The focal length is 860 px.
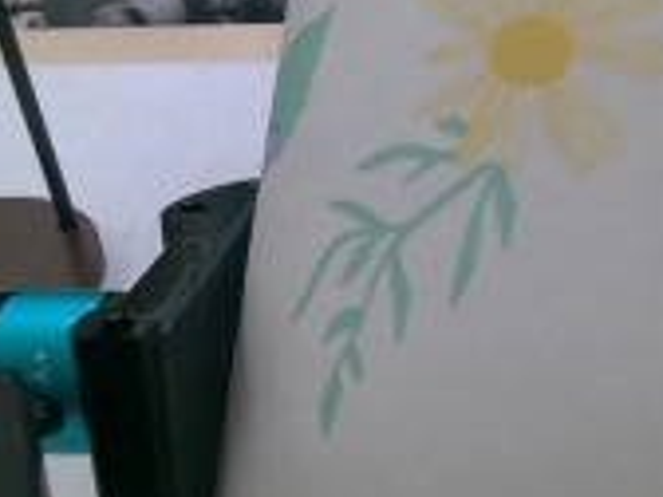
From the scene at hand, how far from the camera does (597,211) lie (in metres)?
0.063

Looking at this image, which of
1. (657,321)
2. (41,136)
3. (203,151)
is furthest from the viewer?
(203,151)

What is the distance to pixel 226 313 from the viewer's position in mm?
87

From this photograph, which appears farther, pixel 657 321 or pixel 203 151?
pixel 203 151

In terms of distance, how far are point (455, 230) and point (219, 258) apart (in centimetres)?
2.8

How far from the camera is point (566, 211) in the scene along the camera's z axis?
64mm

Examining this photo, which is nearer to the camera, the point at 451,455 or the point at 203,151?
the point at 451,455

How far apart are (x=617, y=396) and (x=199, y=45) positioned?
1.777 feet

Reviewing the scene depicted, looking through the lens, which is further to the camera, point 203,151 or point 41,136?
point 203,151

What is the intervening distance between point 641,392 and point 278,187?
1.45 inches

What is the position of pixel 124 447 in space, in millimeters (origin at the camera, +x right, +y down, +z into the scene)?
(-17, 17, 77)

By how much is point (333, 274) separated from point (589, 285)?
2.1 centimetres

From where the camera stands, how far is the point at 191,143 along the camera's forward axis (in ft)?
1.428

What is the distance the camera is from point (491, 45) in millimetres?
69

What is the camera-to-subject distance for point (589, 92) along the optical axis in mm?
66

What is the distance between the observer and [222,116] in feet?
1.500

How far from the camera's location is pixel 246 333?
0.080 m

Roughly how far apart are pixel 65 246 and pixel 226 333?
27.5cm

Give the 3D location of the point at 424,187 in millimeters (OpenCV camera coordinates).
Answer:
(8, -5, 69)

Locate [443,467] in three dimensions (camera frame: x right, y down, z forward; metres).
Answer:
(0.008, 0.016, 0.063)

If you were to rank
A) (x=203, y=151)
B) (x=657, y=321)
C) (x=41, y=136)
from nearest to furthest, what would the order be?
1. (x=657, y=321)
2. (x=41, y=136)
3. (x=203, y=151)

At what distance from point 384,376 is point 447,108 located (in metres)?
0.022

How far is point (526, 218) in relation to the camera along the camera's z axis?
0.065 metres
